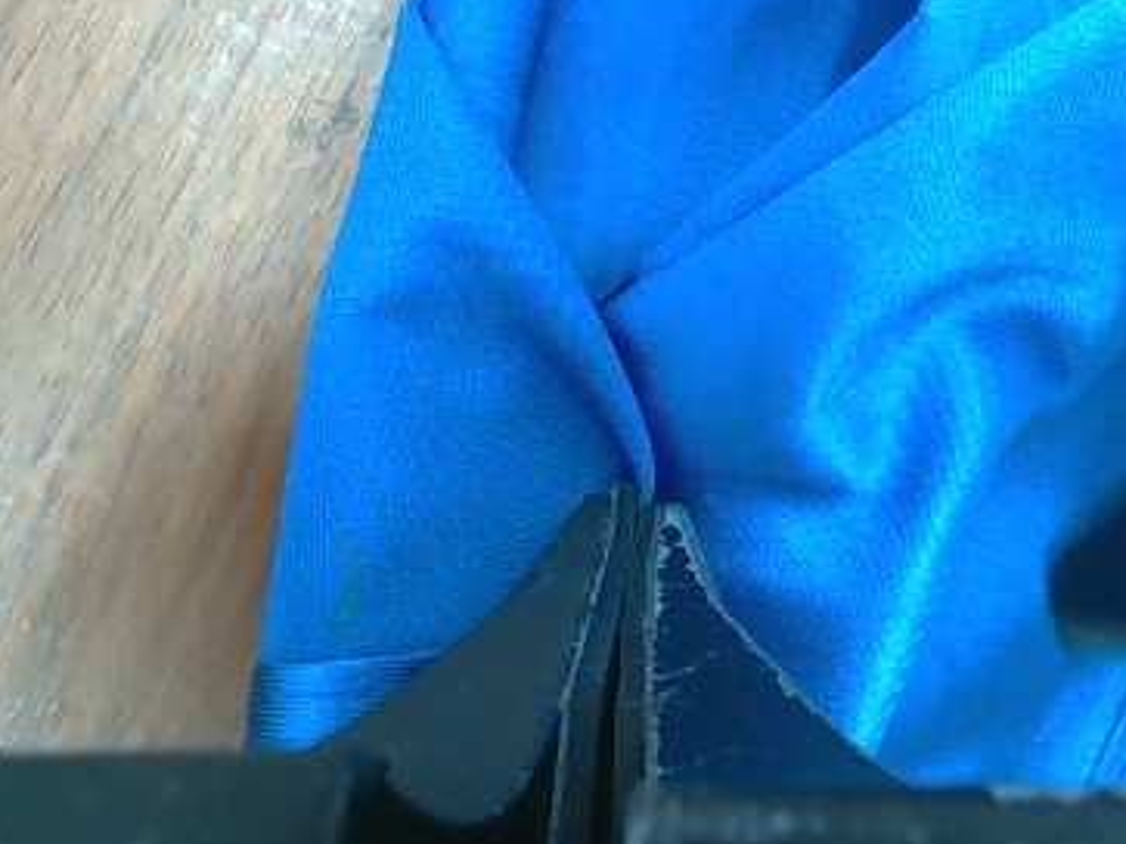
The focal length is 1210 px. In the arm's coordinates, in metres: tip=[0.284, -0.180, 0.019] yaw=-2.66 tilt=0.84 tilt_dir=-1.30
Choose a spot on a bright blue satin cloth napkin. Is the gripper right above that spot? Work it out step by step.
Bright blue satin cloth napkin: at (947, 7)
Spot straight below the gripper: (631, 525)
Error right in the image: about 0.040 m
Error up in the image: about 0.065 m
Image right, in the arm's axes = (cos(yaw), sin(yaw)) = (cos(-2.66), sin(-2.66)) = (-0.886, -0.463)
Image up, in the arm's axes = (-sin(yaw), cos(yaw)) = (0.463, -0.886)
Move = error right * image right + error up * image up = 0.040 * (-0.886, -0.463) + 0.065 * (0.463, -0.886) = (-0.005, -0.076) m
New position = tip + move = (0.284, -0.180) + (-0.005, -0.076) = (0.279, -0.256) m
Distance to move = sqrt((-0.005)^2 + (-0.076)^2) = 0.076 m
Lined up (within 0.02 m)? 0.076 >= 0.02, so no
